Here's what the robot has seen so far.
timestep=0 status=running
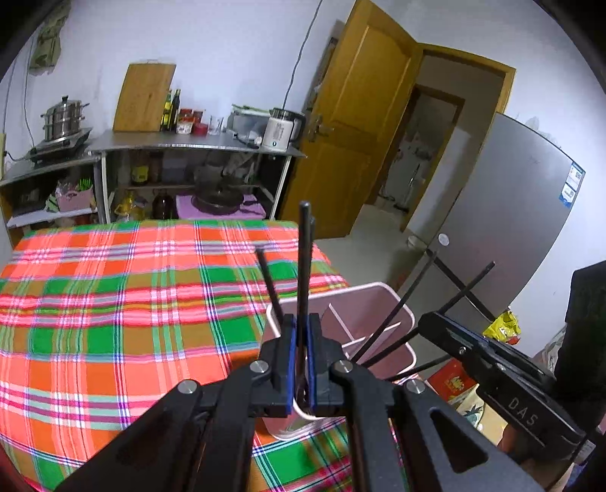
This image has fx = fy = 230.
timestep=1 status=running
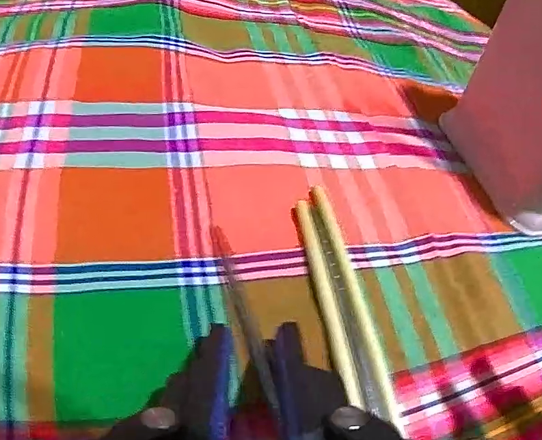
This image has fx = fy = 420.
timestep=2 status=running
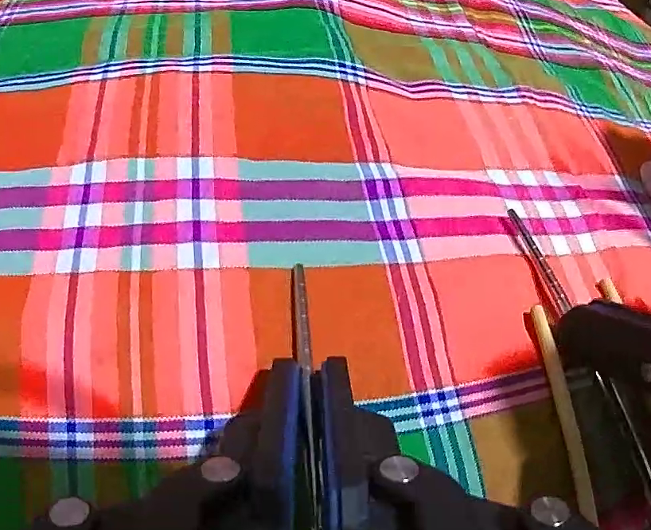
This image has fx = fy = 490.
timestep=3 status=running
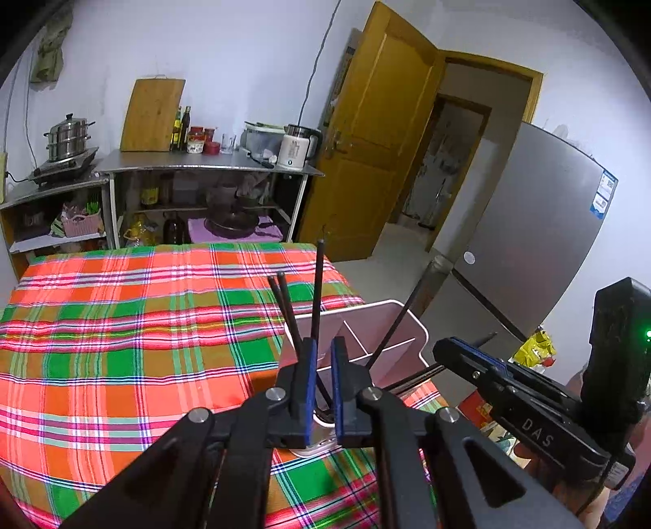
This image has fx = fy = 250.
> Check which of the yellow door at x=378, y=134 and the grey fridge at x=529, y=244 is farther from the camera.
yellow door
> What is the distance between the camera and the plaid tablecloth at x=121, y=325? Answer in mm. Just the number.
271
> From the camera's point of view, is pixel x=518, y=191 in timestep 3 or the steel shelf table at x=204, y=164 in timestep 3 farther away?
steel shelf table at x=204, y=164 in timestep 3
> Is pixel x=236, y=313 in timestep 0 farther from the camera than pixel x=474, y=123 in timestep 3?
no
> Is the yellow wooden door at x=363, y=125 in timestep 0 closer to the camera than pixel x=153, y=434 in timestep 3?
no
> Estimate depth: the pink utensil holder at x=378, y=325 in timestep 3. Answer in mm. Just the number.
290
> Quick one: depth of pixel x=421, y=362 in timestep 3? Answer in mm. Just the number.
257
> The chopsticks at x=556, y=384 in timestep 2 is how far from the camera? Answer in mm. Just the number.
139
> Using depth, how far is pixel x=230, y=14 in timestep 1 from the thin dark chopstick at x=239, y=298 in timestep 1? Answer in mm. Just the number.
202
